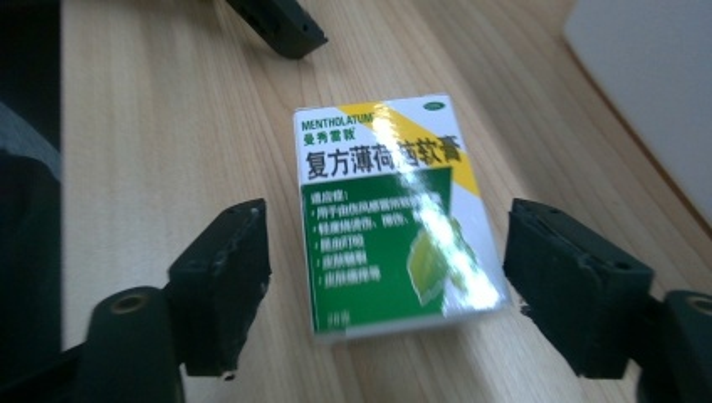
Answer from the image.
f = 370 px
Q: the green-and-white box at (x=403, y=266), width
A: I'd say 4.4 cm.
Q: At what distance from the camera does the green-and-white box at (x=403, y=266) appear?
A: Its depth is about 8.6 cm.
